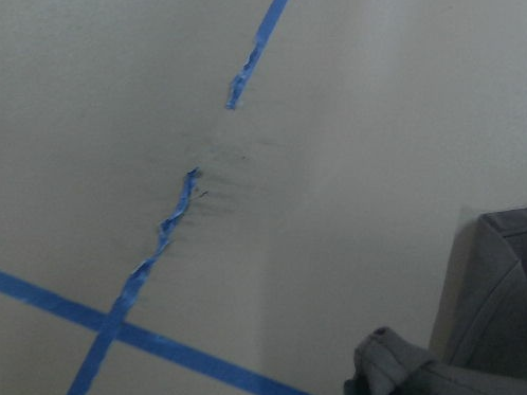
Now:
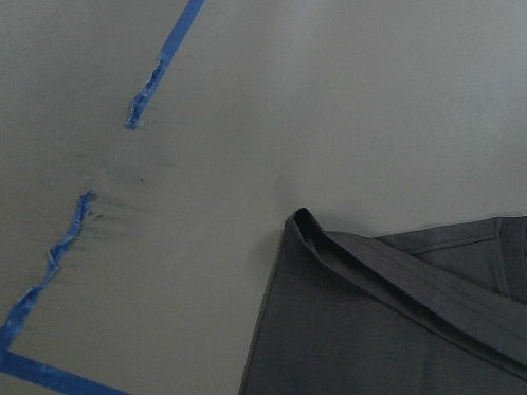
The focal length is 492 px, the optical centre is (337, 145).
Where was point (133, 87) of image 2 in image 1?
[232, 69]
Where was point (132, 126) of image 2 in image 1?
[233, 106]
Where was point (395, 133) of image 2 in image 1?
[491, 110]
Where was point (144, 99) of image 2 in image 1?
[242, 80]
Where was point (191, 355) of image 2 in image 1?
[298, 328]
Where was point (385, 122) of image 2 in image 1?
[480, 99]
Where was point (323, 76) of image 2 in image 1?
[414, 55]
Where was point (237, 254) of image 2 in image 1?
[338, 230]
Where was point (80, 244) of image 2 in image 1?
[189, 218]
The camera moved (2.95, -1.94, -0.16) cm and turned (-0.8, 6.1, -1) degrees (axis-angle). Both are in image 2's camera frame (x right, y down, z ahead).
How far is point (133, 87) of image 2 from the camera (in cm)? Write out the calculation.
Match in image 1: (232, 69)
Lens distortion: small
Corrected for the turn = (232, 69) rotated by (0.8, -6.1, 1) degrees = (177, 57)
Parallax in x = 177 − 133 = 44 px
Pixels from centre = 177 − 337 = -160 px
Depth = (focal length × move right − pixels from centre × move ahead) / parallax = (492 × 2.95 − (-160) × (-0.16)) / 44 = (1451.4 − 25.6) / 44 = 1425.8 / 44 = 32.4 cm
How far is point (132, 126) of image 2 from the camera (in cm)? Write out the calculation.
Match in image 1: (233, 106)
Lens distortion: small
Corrected for the turn = (233, 106) rotated by (0.8, -6.1, 1) degrees = (177, 96)
Parallax in x = 177 − 132 = 45 px
Pixels from centre = 177 − 337 = -160 px
Depth = (focal length × move right − pixels from centre × move ahead) / parallax = (492 × 2.95 − (-160) × (-0.16)) / 45 = (1451.4 − 25.6) / 45 = 1425.8 / 45 = 31.7 cm
